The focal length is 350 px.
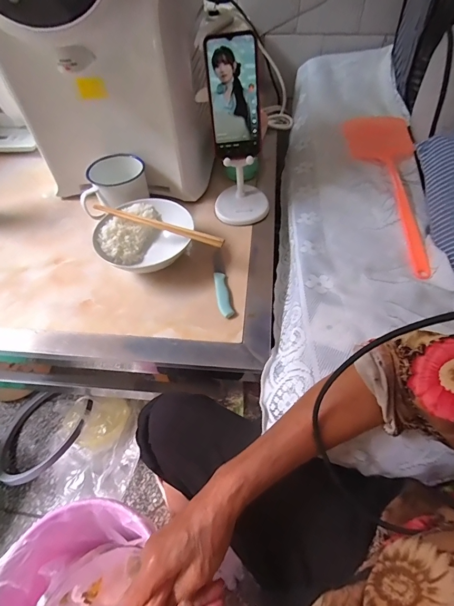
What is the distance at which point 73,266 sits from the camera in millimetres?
574

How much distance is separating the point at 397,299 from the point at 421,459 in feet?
0.652

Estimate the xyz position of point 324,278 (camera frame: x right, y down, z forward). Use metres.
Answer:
(0.143, -0.036, 0.512)

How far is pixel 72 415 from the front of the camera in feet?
2.784

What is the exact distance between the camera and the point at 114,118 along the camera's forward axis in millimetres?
565

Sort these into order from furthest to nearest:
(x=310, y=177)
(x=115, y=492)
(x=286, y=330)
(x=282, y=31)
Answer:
1. (x=282, y=31)
2. (x=115, y=492)
3. (x=310, y=177)
4. (x=286, y=330)

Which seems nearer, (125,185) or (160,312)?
(160,312)

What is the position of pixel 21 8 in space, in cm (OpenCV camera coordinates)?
(-24.1, -34.6, 40.7)

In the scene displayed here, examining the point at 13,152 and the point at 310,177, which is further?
the point at 13,152

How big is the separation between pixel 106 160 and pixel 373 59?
702 millimetres

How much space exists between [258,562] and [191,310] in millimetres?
319

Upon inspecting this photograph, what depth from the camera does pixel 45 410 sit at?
981 millimetres

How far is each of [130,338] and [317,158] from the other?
520 millimetres

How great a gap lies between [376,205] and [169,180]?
379 mm

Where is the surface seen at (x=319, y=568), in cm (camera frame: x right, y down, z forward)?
(9.8, 28.3, 36.9)

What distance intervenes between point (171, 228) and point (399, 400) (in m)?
0.381

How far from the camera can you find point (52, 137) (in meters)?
0.596

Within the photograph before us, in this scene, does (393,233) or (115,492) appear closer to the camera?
(393,233)

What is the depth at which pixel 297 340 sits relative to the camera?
445mm

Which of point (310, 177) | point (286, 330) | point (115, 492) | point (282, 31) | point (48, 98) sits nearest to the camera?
point (286, 330)

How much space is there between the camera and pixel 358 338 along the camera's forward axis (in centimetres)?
42.8

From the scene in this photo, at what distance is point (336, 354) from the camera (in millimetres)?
422

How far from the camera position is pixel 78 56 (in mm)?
446
